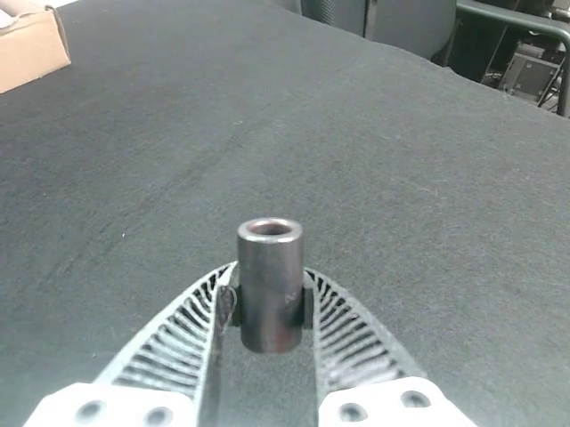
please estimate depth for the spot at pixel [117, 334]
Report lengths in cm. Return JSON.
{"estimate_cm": 21.0}
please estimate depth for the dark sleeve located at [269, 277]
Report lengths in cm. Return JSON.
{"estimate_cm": 11.5}
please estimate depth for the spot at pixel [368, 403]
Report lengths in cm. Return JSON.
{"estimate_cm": 7.6}
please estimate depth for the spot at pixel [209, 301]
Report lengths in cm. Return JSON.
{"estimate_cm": 11.0}
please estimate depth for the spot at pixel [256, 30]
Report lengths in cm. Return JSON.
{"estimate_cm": 44.4}
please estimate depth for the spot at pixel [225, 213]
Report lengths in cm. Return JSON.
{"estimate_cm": 26.8}
